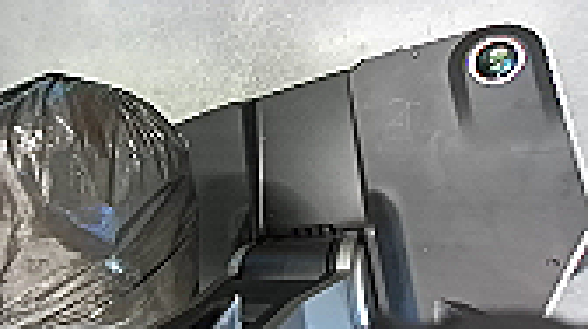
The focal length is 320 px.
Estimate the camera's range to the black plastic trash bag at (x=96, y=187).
263 mm.
